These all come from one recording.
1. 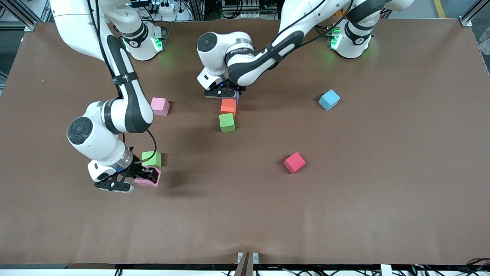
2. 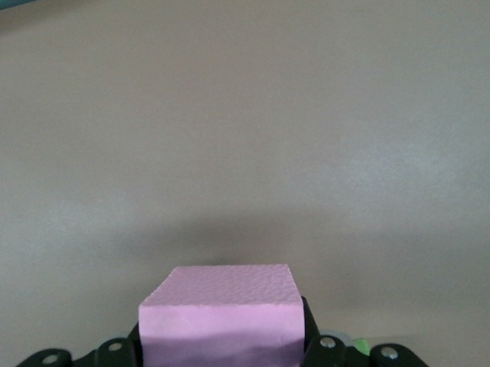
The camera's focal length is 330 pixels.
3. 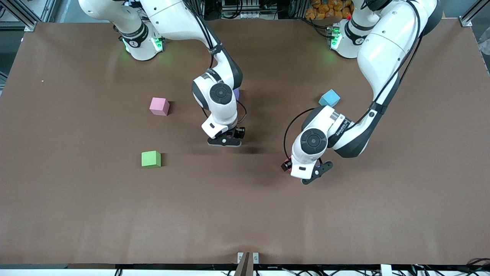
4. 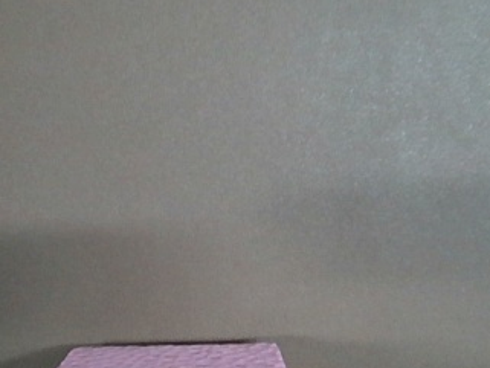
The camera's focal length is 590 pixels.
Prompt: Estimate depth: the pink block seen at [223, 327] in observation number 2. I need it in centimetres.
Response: About 11.5 centimeters.

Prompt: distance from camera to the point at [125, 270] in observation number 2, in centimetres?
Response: Looks like 31.2 centimeters.

